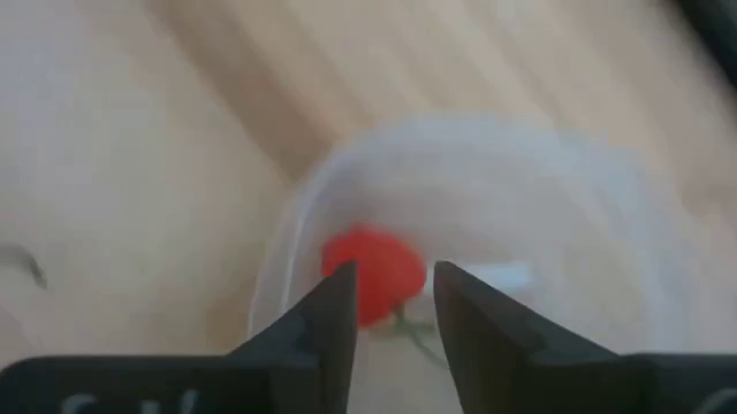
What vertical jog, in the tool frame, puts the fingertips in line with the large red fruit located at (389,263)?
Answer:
down 0.9 inches
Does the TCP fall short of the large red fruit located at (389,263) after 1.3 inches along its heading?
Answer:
yes
